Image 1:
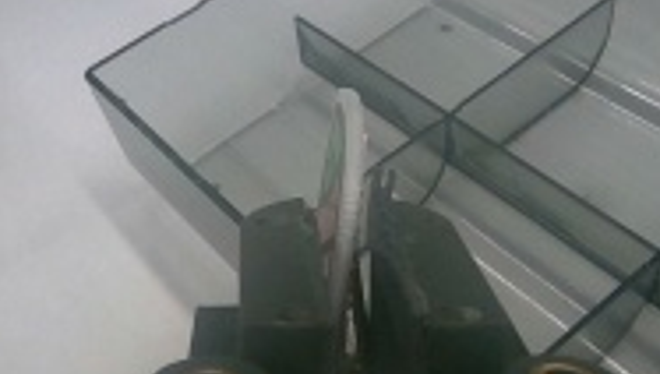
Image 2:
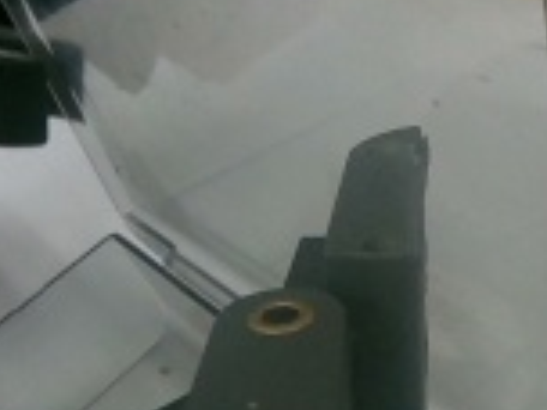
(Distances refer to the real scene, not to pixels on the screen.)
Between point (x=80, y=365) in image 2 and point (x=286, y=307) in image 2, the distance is 20.5 cm.
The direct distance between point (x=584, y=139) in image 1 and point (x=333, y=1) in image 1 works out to 8.0 cm.
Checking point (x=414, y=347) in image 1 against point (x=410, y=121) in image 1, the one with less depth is point (x=414, y=347) in image 1.
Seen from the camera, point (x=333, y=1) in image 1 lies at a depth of 22.7 cm.
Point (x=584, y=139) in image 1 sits 20.8 cm from the camera.
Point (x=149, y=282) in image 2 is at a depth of 26.2 cm.
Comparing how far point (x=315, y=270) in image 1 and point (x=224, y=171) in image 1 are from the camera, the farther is point (x=224, y=171) in image 1.
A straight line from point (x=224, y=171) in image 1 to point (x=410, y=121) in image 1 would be 5.5 cm long.
